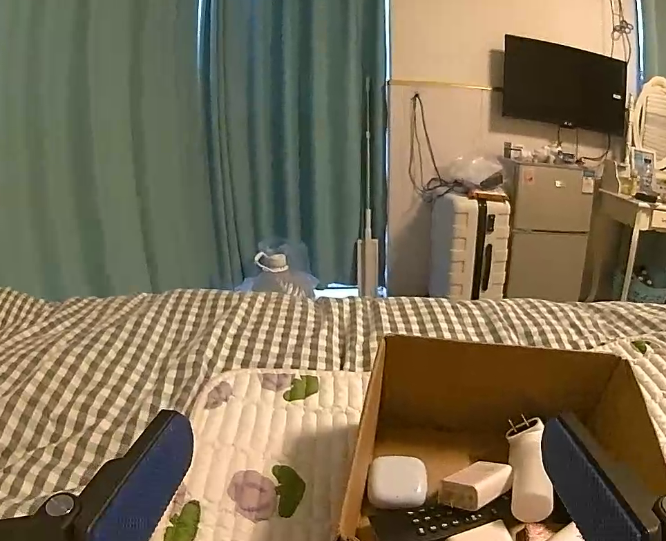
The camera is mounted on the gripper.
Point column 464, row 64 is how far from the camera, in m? roughly 1.887 m
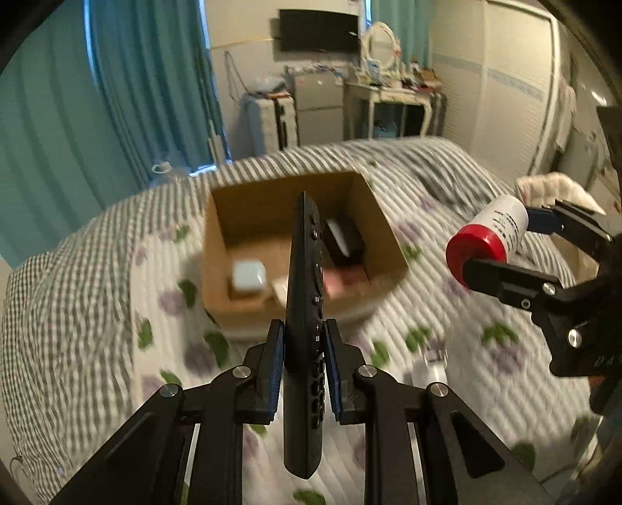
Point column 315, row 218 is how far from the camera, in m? roughly 0.131 m
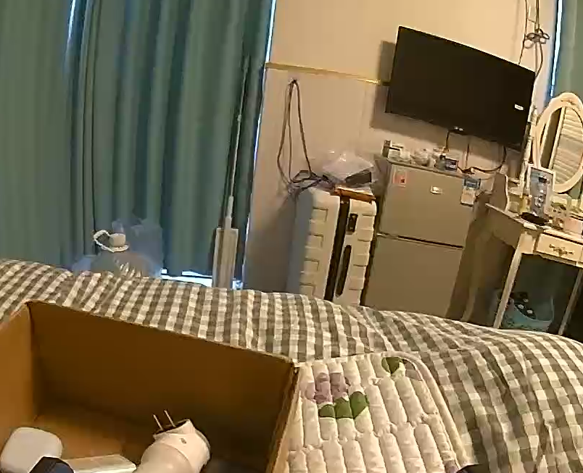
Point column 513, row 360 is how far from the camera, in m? roughly 0.352 m
